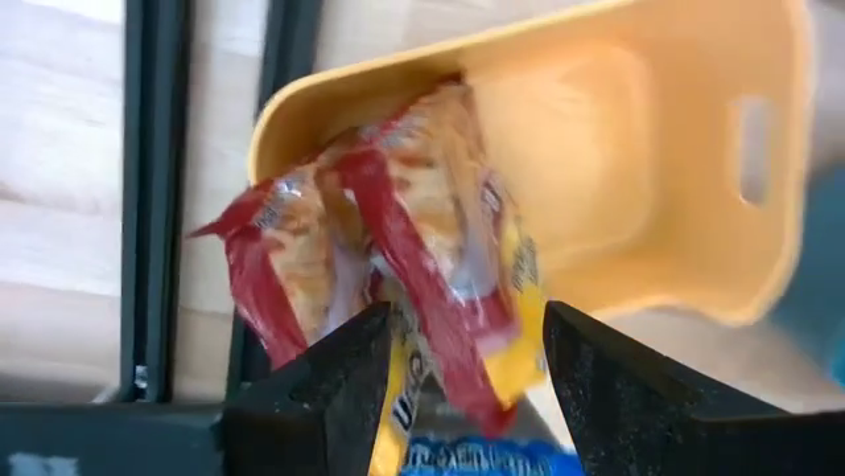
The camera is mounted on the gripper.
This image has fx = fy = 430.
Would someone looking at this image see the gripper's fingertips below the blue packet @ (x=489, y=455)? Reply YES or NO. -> NO.
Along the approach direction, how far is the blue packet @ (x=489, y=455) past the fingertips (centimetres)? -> About 5.1 cm along the axis.
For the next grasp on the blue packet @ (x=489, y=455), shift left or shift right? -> My answer: right.
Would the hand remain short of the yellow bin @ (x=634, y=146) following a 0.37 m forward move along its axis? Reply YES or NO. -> NO.
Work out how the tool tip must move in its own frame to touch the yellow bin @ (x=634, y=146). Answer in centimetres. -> Move the gripper 10.8 cm right, 2.4 cm up and 15.1 cm forward.
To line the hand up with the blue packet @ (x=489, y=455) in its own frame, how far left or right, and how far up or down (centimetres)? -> Move 1.8 cm right and 10.0 cm down.
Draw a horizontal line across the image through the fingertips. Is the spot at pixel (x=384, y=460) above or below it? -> The spot at pixel (x=384, y=460) appears below the fingertips in the image.
